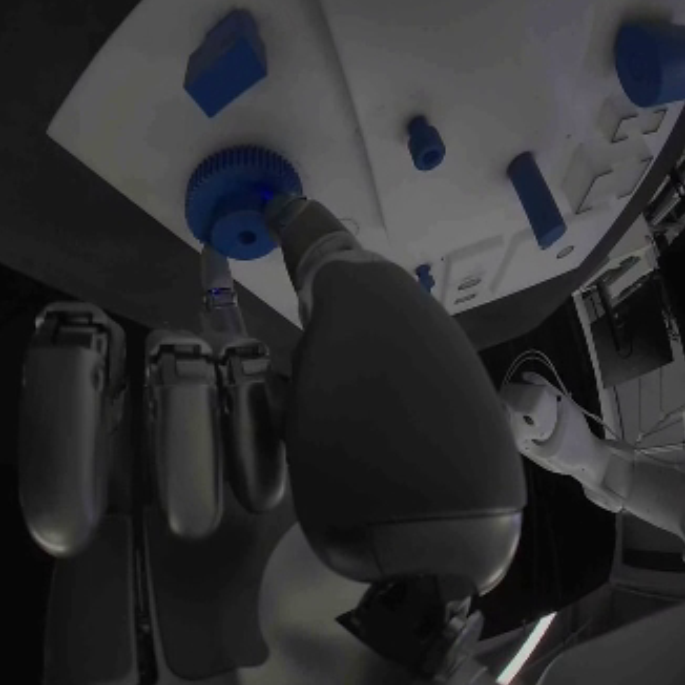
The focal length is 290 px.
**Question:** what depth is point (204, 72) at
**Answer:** 5.5 cm from the camera.

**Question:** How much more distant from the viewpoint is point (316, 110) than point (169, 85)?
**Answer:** Approximately 2.8 cm.

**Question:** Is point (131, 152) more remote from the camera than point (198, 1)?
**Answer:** Yes.

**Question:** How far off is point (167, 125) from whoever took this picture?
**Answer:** Close to 8.5 cm.

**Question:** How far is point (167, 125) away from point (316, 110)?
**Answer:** My estimate is 6.3 cm.

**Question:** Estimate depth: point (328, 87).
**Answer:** That's 9.2 cm.

